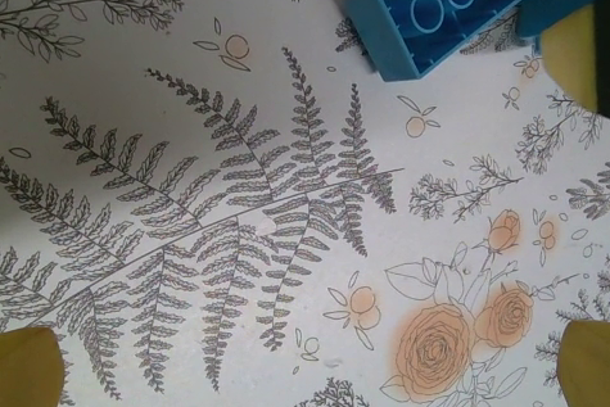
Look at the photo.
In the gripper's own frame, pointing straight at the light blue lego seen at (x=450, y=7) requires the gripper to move up.
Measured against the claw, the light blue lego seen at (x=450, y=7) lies right.
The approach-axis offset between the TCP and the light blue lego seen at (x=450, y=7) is 3.9 inches.
